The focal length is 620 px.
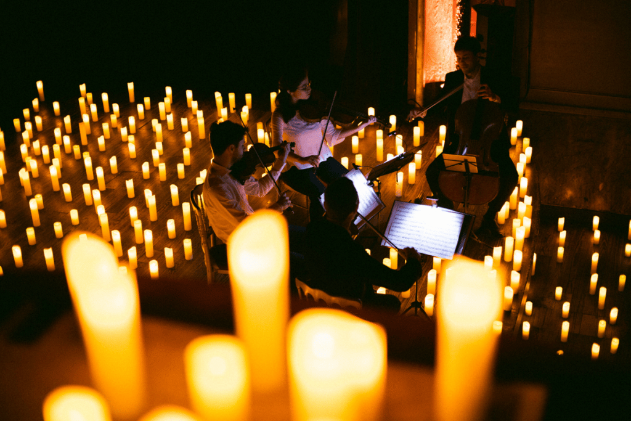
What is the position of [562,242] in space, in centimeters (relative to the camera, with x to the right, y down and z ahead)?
(168, 22, 420)

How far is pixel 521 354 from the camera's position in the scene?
1130mm

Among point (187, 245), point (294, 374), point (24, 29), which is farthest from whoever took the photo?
point (24, 29)

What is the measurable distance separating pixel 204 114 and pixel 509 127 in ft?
9.40

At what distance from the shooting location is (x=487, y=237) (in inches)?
165

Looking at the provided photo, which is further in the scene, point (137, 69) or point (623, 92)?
point (137, 69)

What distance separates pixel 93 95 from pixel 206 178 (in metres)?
3.66

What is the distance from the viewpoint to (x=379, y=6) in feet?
19.1

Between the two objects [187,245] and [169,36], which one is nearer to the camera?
[187,245]

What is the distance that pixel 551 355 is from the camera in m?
1.12

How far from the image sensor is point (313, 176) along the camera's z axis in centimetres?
426

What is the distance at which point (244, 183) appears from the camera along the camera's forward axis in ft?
12.1

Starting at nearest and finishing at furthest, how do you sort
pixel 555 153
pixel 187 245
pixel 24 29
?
1. pixel 187 245
2. pixel 555 153
3. pixel 24 29

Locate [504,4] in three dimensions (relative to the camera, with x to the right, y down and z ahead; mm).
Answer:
(1716, -1870, 5602)

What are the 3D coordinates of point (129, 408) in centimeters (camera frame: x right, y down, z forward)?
(-32, 34, 107)

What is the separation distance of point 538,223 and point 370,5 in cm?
267

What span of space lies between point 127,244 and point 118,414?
11.0 ft

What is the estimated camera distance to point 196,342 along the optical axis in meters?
1.22

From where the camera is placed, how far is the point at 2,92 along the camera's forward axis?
6328mm

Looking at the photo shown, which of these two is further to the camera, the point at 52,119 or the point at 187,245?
the point at 52,119

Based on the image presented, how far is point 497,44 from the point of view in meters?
5.48

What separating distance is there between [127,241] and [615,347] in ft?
10.4

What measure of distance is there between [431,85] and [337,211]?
3605 millimetres
